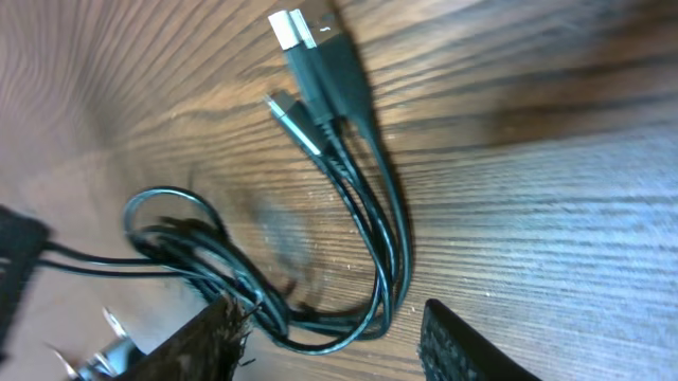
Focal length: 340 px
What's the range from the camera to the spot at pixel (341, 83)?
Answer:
121 millimeters
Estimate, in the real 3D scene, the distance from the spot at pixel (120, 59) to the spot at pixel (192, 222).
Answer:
124 millimeters
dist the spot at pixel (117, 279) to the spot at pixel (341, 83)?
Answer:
575 millimeters
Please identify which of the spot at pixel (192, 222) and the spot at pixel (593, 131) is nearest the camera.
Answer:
the spot at pixel (593, 131)
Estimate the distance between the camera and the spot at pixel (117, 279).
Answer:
540 millimeters
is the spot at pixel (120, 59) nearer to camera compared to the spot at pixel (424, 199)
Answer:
no
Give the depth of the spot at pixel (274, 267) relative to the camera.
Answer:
231 millimeters
